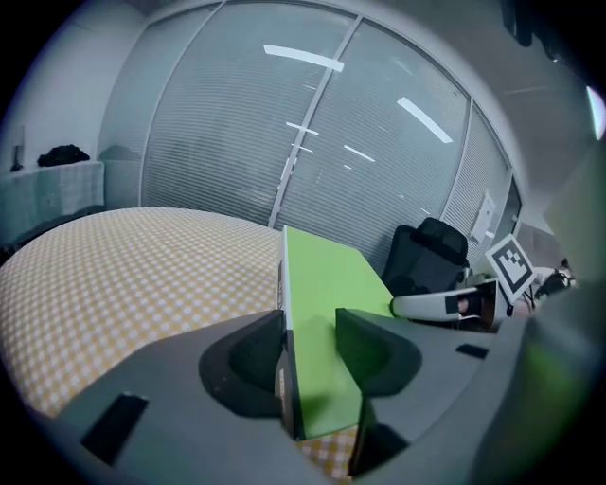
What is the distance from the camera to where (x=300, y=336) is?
9.3 cm

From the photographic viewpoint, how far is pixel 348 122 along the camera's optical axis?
622 millimetres

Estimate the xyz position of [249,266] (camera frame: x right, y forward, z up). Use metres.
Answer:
(-0.133, 0.323, -0.060)

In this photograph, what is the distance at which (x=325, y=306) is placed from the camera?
0.114 metres

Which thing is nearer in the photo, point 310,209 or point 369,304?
point 369,304

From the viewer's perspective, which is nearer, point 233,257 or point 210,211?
point 233,257

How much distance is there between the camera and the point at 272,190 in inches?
29.42

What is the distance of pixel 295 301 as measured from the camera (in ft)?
0.360

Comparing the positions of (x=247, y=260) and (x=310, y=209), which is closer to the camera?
(x=247, y=260)

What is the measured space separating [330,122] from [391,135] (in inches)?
14.28

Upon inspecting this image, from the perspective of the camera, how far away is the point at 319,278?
136 mm

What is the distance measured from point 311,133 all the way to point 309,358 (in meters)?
0.858

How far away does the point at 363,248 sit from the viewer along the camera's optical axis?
89.3cm

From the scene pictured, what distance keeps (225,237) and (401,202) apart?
3.149ft

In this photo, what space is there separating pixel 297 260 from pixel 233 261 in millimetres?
236

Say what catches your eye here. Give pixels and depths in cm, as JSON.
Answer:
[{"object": "book", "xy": [322, 295], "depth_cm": 12.2}]

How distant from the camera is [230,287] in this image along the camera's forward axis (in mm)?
243

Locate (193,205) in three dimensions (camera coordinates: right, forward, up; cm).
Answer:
(-70.0, 74.8, 22.8)
